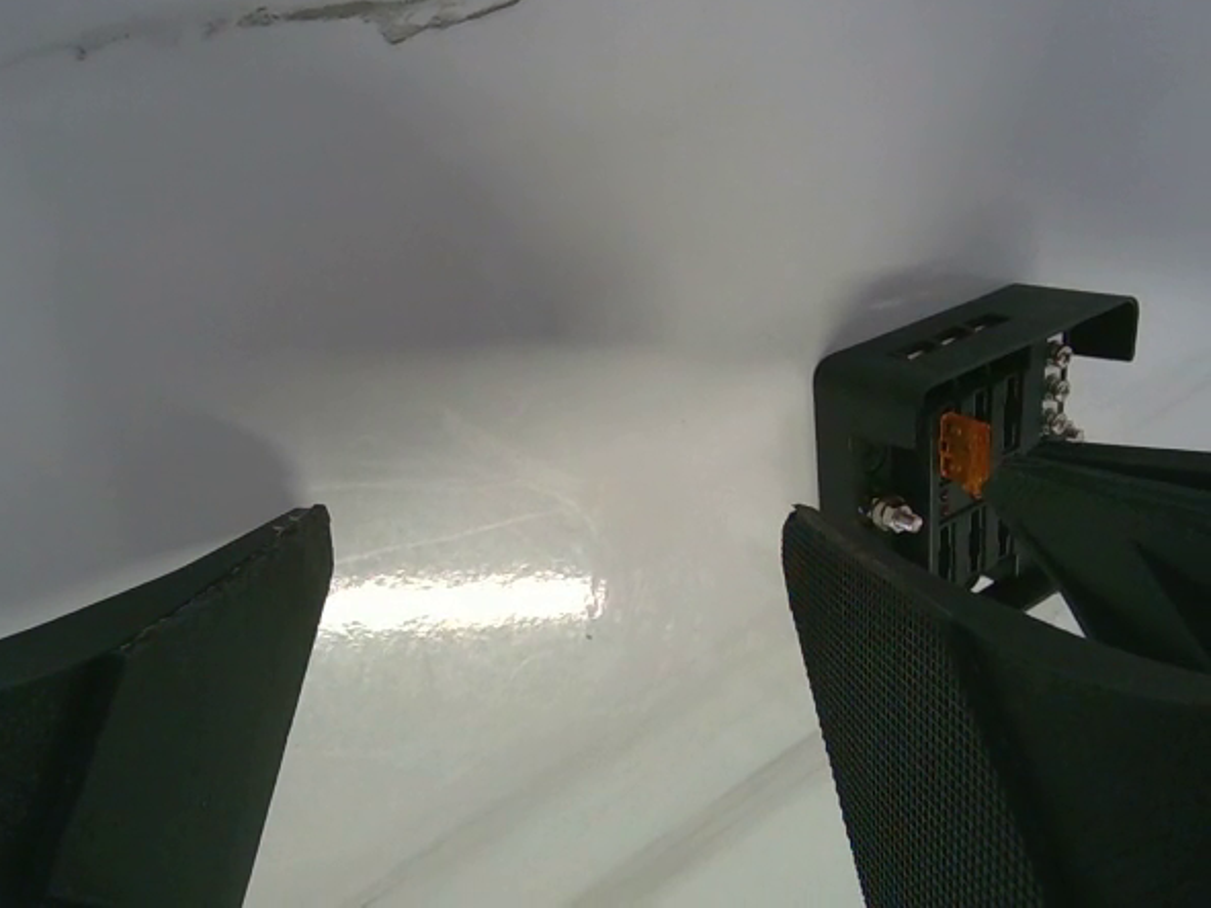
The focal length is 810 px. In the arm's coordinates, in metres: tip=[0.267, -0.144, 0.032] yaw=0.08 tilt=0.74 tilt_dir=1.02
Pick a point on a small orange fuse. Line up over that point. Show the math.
Small orange fuse: pixel (962, 435)
Going straight down, the gripper lands at: (468, 472)
Error right in the image ≈ 0.119 m
Error up in the image ≈ -0.002 m
Image right, in the arm's axes = (cos(yaw), sin(yaw)) = (cos(0.08), sin(0.08)) = (0.997, 0.080)
Image up, in the arm's axes = (-sin(yaw), cos(yaw)) = (-0.080, 0.997)
Move = error right × image right + error up × image up = 0.119 × (0.997, 0.080) + (-0.002) × (-0.080, 0.997) = (0.119, 0.008) m
New position = tip + move = (0.267, -0.144) + (0.119, 0.008) = (0.386, -0.136) m
Length of the move = √(0.119² + 0.008²) = 0.119 m
Lined up before moving (within 0.02 m)? 0.119 ≥ 0.02, so no
